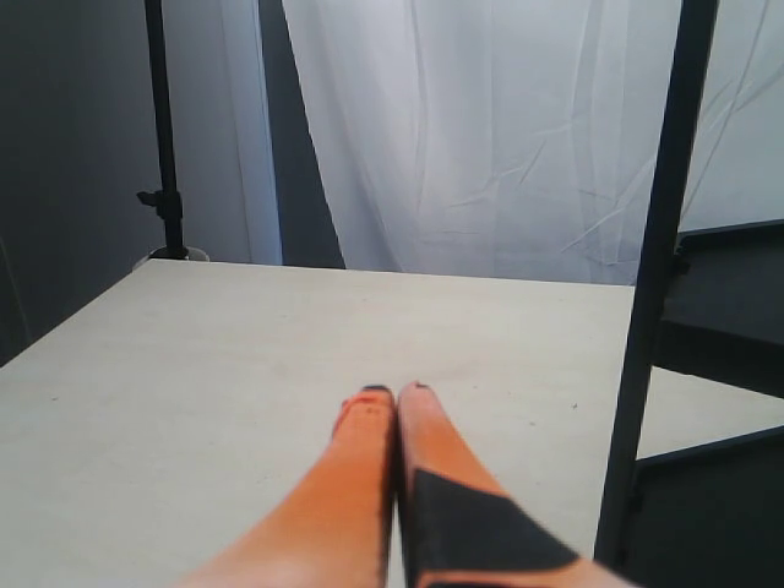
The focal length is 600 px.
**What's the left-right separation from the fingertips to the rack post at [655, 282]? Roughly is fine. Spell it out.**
Right: eleven centimetres.

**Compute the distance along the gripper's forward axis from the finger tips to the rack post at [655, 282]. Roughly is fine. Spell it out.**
Thirteen centimetres.

